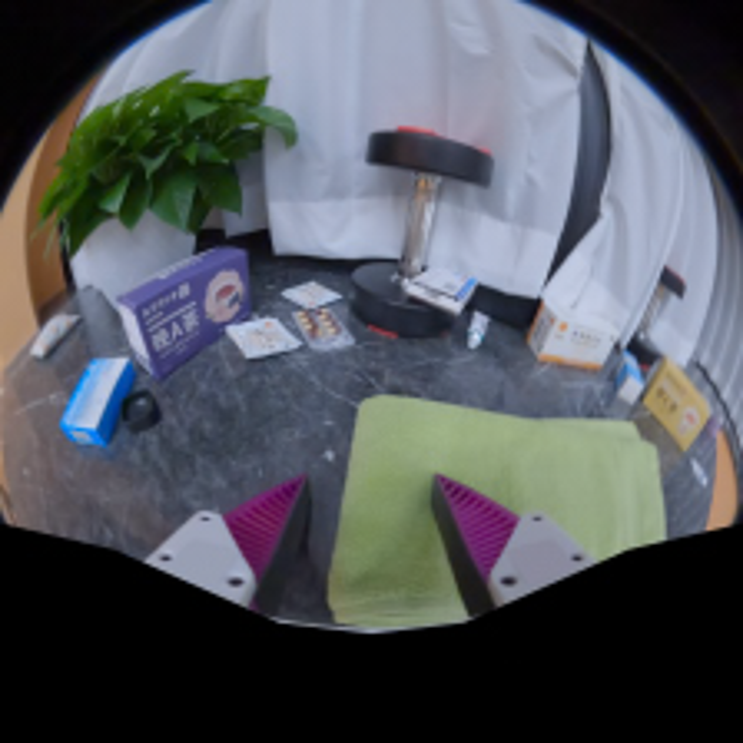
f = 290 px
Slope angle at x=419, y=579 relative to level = 3 deg
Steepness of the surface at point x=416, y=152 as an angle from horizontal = 88 deg
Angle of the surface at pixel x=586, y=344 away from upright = 4 deg
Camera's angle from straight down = 50 deg
